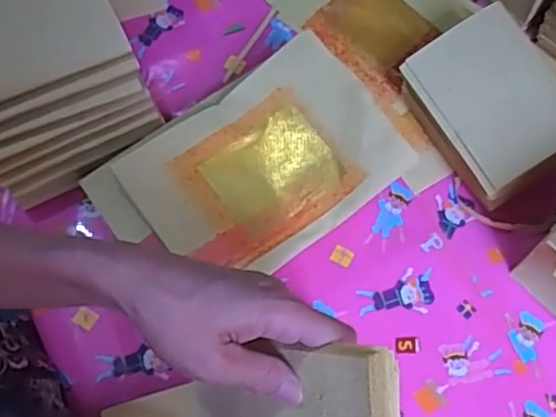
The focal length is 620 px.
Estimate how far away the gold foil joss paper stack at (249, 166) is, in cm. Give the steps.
Edge pixels: (119, 238), (354, 74)
Physical span ≈ 26.1 cm
Apparent span = √((354 − 119)² + (238 − 74)²) = 287 px
Distance from the camera = focal length × physical span ÷ apparent span = 620 × 26.1 ÷ 287 = 56.4 cm
